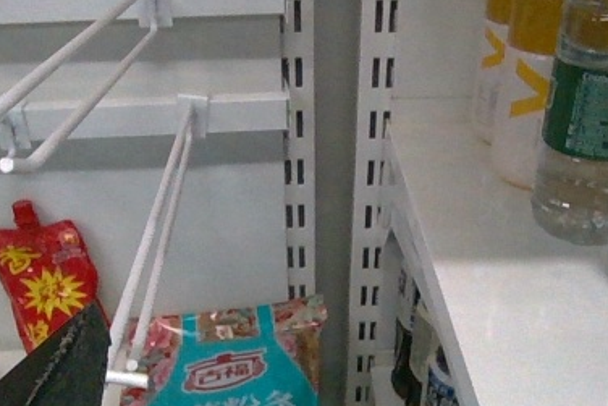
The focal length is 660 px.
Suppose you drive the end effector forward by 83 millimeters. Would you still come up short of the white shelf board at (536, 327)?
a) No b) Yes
b
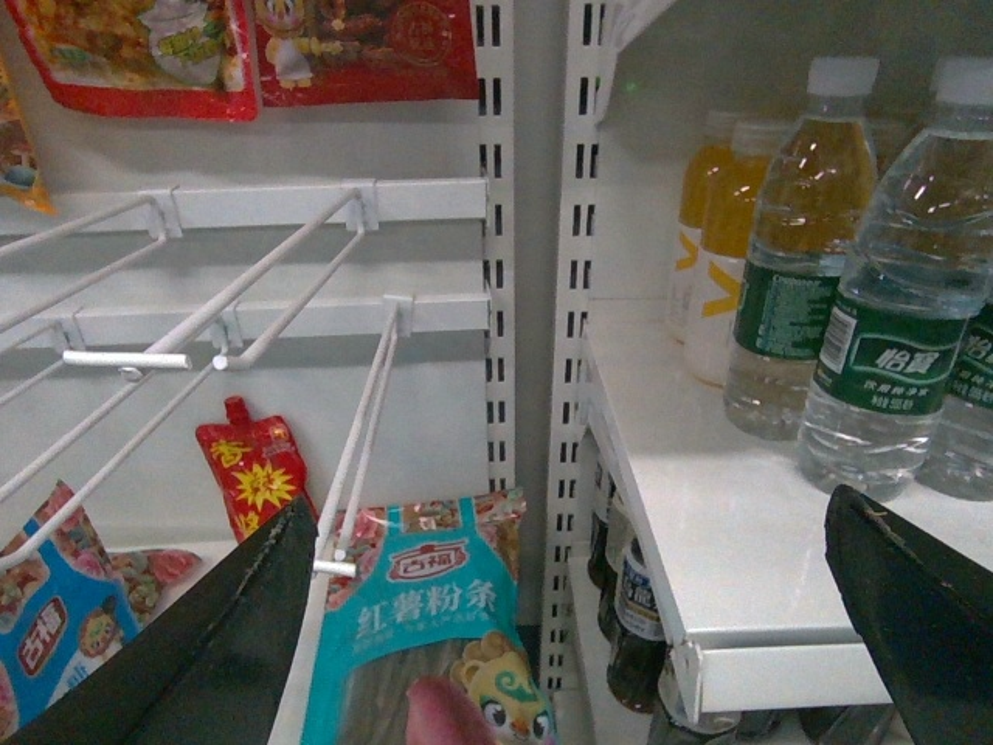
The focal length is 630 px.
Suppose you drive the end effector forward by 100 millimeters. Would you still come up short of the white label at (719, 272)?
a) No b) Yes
b
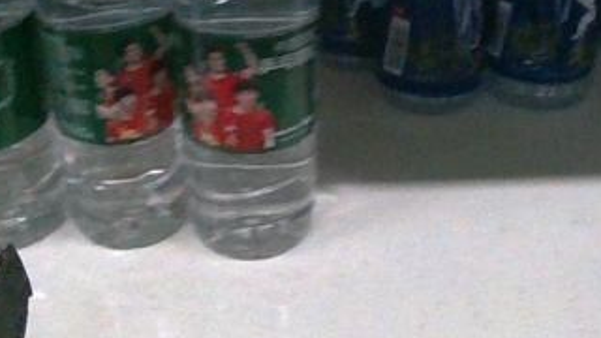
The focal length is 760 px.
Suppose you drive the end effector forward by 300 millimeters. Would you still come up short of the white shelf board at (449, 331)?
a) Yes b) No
b
